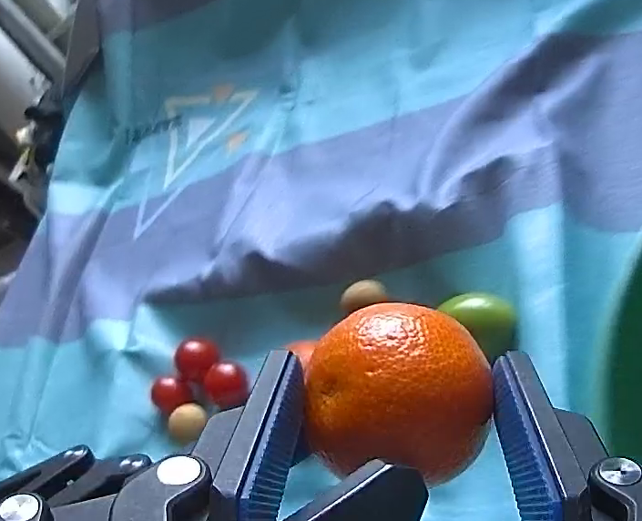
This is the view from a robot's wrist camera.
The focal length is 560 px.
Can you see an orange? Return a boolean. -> true
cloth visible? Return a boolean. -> true
